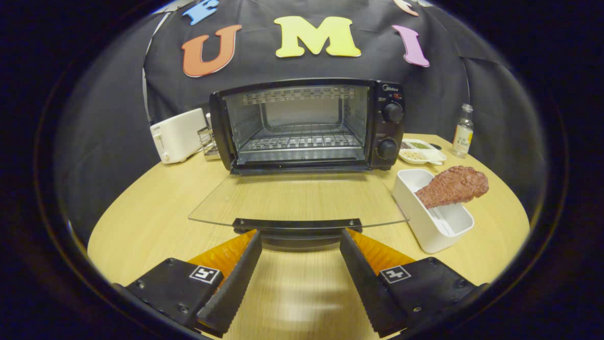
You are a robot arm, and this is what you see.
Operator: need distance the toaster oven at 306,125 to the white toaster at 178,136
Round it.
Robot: Approximately 0.40 m
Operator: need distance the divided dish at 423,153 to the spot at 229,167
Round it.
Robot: Approximately 0.47 m
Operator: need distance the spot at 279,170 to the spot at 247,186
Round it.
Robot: Approximately 0.07 m
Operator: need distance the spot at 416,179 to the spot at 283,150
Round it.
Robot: Approximately 0.26 m
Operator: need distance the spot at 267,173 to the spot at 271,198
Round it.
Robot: Approximately 0.09 m
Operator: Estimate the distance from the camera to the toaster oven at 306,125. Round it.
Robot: Approximately 0.47 m
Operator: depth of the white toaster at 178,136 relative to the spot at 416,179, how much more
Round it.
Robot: Approximately 0.16 m
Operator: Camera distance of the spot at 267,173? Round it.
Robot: Approximately 0.34 m
